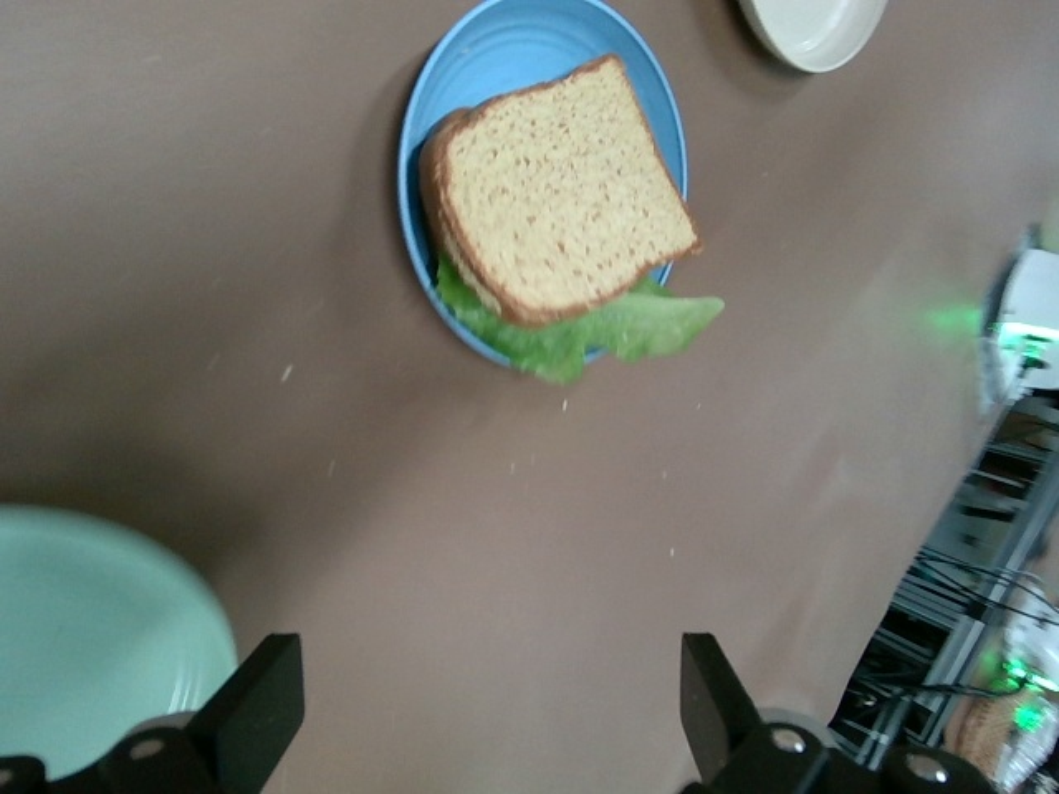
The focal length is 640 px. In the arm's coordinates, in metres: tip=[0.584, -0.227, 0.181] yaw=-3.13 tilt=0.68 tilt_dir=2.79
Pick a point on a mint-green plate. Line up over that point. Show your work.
Mint-green plate: at (116, 636)
Where the gripper would land: (274, 439)
Gap right in the image ≈ -0.081 m
Gap up in the image ≈ -0.069 m
Image right, in the arm's axes = (cos(yaw), sin(yaw)) = (cos(-3.13), sin(-3.13)) = (-1.000, -0.012)
Image up, in the arm's axes = (-sin(yaw), cos(yaw)) = (0.012, -1.000)
Move = gap right × image right + gap up × image up = -0.081 × (-1.000, -0.012) + (-0.069) × (0.012, -1.000) = (0.080, 0.070) m
Goal = tip + move = (0.584, -0.227) + (0.080, 0.070) = (0.664, -0.157) m
Length of the move = √(0.080² + 0.070²) = 0.106 m
Lined up already (within 0.02 m)? 0.106 ≥ 0.02, so no
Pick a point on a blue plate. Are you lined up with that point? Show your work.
Blue plate: at (508, 45)
Where the gripper would land: (274, 439)
Gap right in the image ≈ 0.146 m
Gap up in the image ≈ 0.185 m
Image right, in the arm's axes = (cos(yaw), sin(yaw)) = (cos(-3.13), sin(-3.13)) = (-1.000, -0.012)
Image up, in the arm's axes = (-sin(yaw), cos(yaw)) = (0.012, -1.000)
Move = gap right × image right + gap up × image up = 0.146 × (-1.000, -0.012) + 0.185 × (0.012, -1.000) = (-0.144, -0.187) m
Goal = tip + move = (0.584, -0.227) + (-0.144, -0.187) = (0.440, -0.414) m
Length of the move = √((-0.144)² + (-0.187)²) = 0.236 m
Lined up (within 0.02 m)? 0.236 ≥ 0.02, so no
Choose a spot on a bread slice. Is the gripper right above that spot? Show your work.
Bread slice: at (553, 202)
Where the gripper would land: (274, 439)
Gap right in the image ≈ 0.137 m
Gap up in the image ≈ 0.105 m
Image right, in the arm's axes = (cos(yaw), sin(yaw)) = (cos(-3.13), sin(-3.13)) = (-1.000, -0.012)
Image up, in the arm's axes = (-sin(yaw), cos(yaw)) = (0.012, -1.000)
Move = gap right × image right + gap up × image up = 0.137 × (-1.000, -0.012) + 0.105 × (0.012, -1.000) = (-0.136, -0.107) m
Goal = tip + move = (0.584, -0.227) + (-0.136, -0.107) = (0.448, -0.334) m
Length of the move = √((-0.136)² + (-0.107)²) = 0.173 m
Lined up (within 0.02 m)? 0.173 ≥ 0.02, so no
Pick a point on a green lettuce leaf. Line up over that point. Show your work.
Green lettuce leaf: at (641, 323)
Where the gripper would land: (274, 439)
Gap right in the image ≈ 0.194 m
Gap up in the image ≈ 0.038 m
Image right, in the arm's axes = (cos(yaw), sin(yaw)) = (cos(-3.13), sin(-3.13)) = (-1.000, -0.012)
Image up, in the arm's axes = (-sin(yaw), cos(yaw)) = (0.012, -1.000)
Move = gap right × image right + gap up × image up = 0.194 × (-1.000, -0.012) + 0.038 × (0.012, -1.000) = (-0.194, -0.040) m
Goal = tip + move = (0.584, -0.227) + (-0.194, -0.040) = (0.390, -0.267) m
Length of the move = √((-0.194)² + (-0.040)²) = 0.198 m
Lined up already (within 0.02 m)? 0.198 ≥ 0.02, so no
